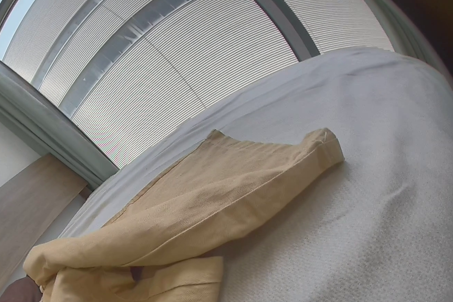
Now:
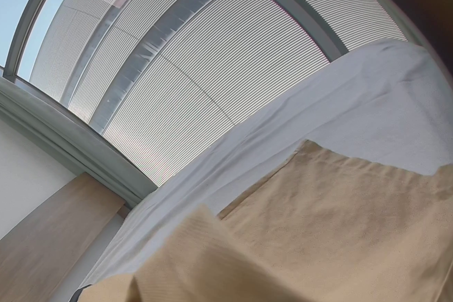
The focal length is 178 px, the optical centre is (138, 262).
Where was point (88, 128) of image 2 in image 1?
[55, 110]
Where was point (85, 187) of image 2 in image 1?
[48, 168]
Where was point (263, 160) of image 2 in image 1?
[188, 147]
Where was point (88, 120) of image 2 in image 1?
[58, 100]
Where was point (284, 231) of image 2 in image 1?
[167, 200]
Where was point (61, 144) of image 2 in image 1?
[27, 124]
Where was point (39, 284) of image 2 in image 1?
[1, 261]
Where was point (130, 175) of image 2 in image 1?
[93, 157]
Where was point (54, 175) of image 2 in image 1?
[19, 154]
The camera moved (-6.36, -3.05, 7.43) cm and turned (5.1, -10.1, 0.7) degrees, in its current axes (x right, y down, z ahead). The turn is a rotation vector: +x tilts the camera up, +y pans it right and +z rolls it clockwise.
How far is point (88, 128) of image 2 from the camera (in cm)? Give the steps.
Match in image 1: (55, 110)
Lens distortion: too large to triangulate
Estimated depth: about 104.0 cm
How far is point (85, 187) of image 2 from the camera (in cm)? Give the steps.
Match in image 1: (48, 168)
Lens distortion: too large to triangulate
Estimated depth: about 116.8 cm
